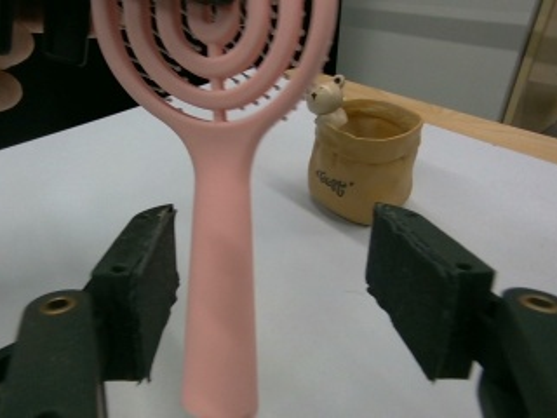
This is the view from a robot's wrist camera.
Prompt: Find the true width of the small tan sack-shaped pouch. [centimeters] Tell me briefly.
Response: Around 7.5 centimeters across.

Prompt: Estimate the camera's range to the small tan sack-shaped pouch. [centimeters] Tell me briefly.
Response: Its depth is about 26.7 centimeters.

